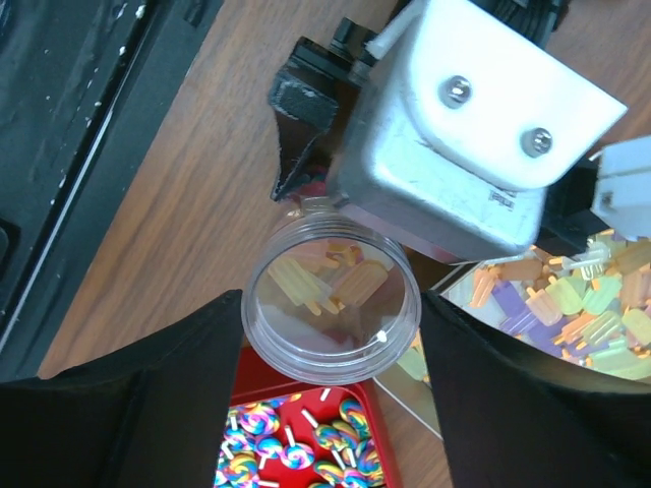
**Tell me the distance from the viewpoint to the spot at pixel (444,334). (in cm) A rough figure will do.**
Approximately 11 centimeters

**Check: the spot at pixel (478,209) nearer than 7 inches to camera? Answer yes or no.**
Yes

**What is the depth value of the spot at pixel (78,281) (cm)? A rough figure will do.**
Approximately 29 centimeters

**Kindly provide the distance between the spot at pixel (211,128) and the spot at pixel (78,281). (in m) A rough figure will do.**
Approximately 0.16 meters

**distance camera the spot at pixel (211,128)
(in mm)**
Approximately 239 millimeters

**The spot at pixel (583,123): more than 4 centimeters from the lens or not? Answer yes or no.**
Yes

